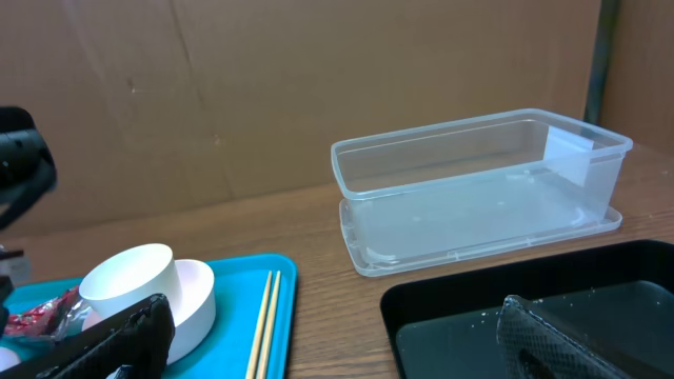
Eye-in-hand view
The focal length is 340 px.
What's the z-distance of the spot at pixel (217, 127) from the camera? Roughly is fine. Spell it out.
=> twenty-three inches
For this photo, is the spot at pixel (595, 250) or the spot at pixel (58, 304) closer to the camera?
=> the spot at pixel (595, 250)
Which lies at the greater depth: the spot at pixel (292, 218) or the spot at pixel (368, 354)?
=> the spot at pixel (292, 218)
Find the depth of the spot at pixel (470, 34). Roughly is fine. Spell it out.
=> twenty-two inches
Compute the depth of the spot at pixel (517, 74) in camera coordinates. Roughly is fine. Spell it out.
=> twenty-three inches
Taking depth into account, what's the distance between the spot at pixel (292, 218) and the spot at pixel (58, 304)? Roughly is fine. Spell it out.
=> twelve inches
